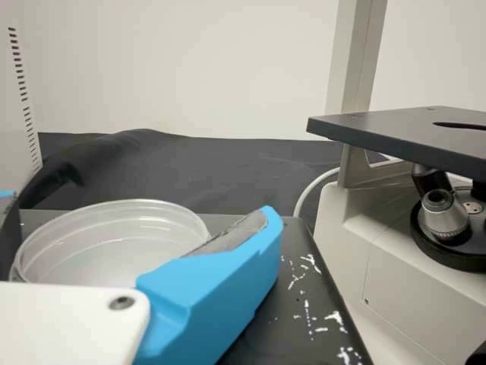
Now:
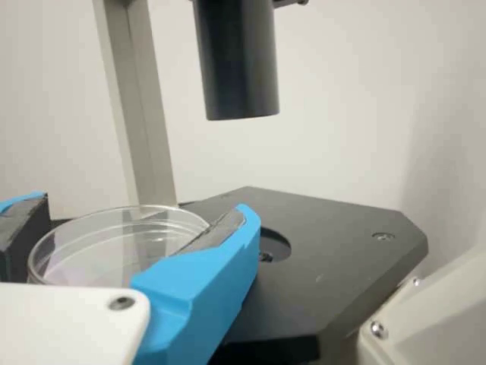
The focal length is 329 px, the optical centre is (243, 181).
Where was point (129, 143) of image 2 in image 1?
[349, 54]
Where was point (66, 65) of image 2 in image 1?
out of view
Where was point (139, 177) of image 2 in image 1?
[346, 91]
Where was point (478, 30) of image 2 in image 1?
out of view
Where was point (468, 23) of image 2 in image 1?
out of view
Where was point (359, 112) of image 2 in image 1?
out of view
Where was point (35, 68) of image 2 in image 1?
out of view
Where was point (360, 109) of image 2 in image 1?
out of view
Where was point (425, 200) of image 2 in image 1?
out of view
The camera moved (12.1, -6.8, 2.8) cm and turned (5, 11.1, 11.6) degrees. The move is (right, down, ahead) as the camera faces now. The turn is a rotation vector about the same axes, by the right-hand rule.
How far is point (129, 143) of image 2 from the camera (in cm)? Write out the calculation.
Match in image 1: (349, 54)
Lens distortion: small
Corrected for the turn = (349, 54) rotated by (-5, -11.1, -11.6) degrees = (258, 78)
Disparity in x = 258 - 129 = 129 px
Pixels from centre = 258 - 243 = 15 px
Depth = (focal length · move right - pixels from centre · move ahead) / disparity = (329 · 12.1 - 15 · 2.8) / 129 = (3980.9 - 42) / 129 = 3938.9 / 129 = 30.5 cm
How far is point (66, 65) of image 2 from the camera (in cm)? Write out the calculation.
Match in image 1: out of view, so can't triangulate
Depth by eye ≈ 80.2 cm
